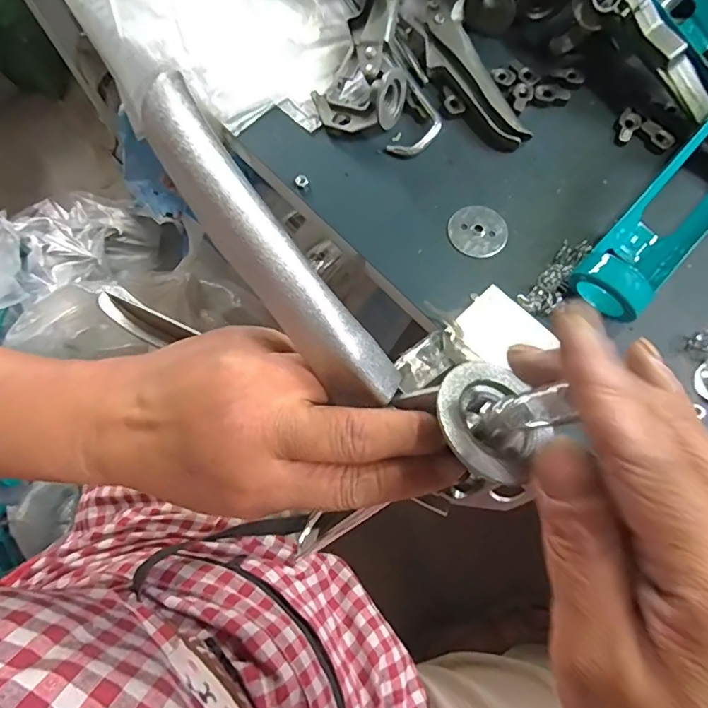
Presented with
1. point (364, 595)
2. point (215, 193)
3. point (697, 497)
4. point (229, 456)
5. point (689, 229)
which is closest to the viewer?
point (697, 497)

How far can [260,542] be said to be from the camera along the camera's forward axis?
462 millimetres

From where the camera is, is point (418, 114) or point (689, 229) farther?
point (418, 114)

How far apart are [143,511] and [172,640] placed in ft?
0.577

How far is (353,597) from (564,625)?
1.202ft

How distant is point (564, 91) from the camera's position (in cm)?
43.9

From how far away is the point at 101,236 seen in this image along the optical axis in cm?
96.3

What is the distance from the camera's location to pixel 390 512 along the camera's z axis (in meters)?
0.808

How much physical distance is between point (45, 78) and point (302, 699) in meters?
1.408

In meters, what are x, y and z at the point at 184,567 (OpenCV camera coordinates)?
(-0.132, 0.165, 0.387)

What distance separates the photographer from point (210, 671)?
303 millimetres

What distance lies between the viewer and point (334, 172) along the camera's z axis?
42.5cm

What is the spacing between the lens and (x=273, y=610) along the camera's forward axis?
37.4 centimetres

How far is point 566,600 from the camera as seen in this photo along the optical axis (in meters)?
0.128

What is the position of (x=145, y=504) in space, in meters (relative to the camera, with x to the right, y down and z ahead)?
(-0.193, 0.140, 0.462)

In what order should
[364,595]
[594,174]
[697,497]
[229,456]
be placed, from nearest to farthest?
[697,497] < [229,456] < [594,174] < [364,595]

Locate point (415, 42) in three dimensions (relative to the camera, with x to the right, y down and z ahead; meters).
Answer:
(0.057, -0.287, 0.459)

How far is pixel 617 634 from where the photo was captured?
118 mm

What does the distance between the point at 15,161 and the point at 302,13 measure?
3.817 feet

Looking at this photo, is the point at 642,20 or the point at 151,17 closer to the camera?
the point at 642,20

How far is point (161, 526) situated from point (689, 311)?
18.83 inches

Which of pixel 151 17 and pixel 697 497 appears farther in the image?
pixel 151 17

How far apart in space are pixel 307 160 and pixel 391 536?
0.602 m
